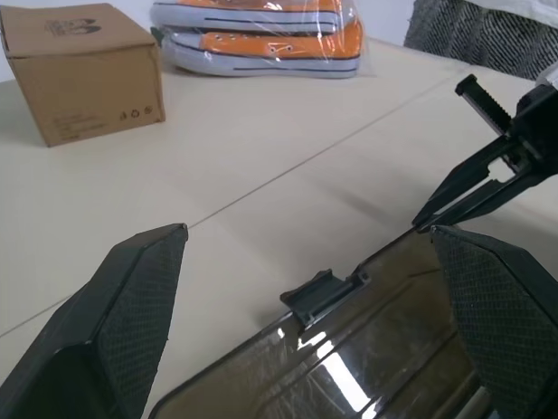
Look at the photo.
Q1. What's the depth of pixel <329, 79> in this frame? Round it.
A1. 50 cm

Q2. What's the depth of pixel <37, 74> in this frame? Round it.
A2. 30 cm

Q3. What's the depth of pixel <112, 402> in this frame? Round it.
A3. 6 cm

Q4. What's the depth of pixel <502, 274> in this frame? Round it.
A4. 7 cm

